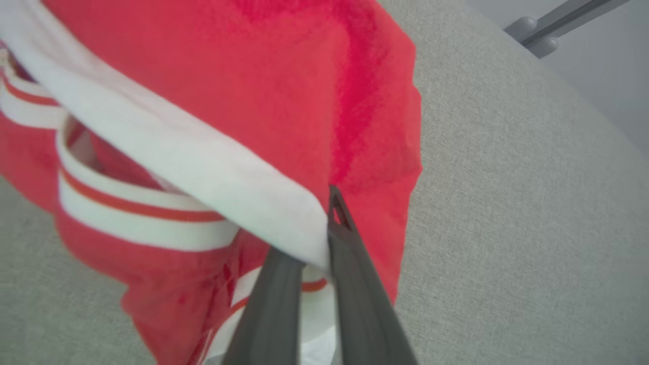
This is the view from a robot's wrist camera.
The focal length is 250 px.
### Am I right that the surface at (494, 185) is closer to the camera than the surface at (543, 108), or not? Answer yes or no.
Yes

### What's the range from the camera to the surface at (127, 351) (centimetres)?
14.0

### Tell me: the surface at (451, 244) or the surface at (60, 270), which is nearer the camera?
surface at (60, 270)

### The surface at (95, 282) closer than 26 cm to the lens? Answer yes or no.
Yes

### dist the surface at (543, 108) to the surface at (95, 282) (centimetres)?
39.7

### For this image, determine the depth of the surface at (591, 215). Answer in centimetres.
23.1

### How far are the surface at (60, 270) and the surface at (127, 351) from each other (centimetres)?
6.2

